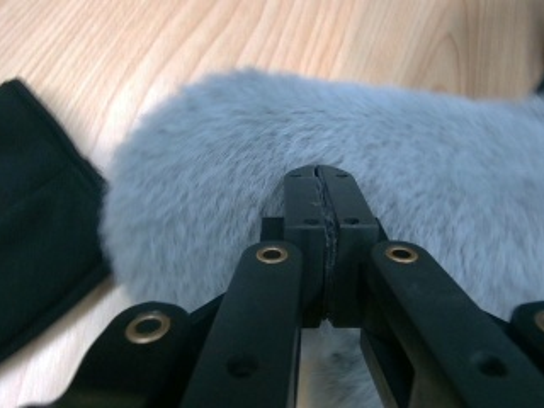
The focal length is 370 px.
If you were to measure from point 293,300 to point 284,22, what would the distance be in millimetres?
174

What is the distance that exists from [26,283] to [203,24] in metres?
0.143

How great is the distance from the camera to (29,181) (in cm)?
14.0

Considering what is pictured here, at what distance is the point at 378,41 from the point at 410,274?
0.547ft

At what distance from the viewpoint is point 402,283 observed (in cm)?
6.6

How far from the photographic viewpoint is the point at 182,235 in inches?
4.69

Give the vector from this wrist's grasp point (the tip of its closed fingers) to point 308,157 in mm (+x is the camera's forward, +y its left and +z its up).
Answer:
(49, 0, 22)

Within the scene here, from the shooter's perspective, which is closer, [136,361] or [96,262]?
[136,361]

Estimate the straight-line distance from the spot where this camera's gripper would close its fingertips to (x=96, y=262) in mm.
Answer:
78

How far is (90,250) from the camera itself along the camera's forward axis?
12.7 centimetres

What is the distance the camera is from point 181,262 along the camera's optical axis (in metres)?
0.116

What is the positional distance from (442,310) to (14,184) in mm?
148

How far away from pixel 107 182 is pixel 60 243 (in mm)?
27

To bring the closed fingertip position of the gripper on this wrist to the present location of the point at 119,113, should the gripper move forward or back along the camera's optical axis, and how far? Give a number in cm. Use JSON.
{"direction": "forward", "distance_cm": 5.5}

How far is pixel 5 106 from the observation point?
150mm

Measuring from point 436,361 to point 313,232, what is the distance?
0.127 feet

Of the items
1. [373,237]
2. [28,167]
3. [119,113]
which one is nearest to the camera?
[373,237]

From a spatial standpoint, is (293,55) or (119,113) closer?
(119,113)

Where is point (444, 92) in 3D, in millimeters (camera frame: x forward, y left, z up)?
(185, -89, 57)

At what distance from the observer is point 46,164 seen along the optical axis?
0.458ft

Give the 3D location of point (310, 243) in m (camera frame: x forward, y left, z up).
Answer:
(0.084, -0.009, -0.009)

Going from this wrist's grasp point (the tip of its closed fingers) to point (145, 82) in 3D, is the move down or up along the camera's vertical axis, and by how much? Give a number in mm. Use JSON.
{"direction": "up", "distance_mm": 58}

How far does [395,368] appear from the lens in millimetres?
69

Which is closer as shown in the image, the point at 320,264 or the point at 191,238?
the point at 320,264

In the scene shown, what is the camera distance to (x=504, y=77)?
0.192m

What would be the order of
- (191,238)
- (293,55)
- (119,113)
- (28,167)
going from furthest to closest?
(293,55) > (119,113) > (28,167) > (191,238)

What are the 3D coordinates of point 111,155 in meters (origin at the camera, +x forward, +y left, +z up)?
(0.156, 0.066, 0.020)
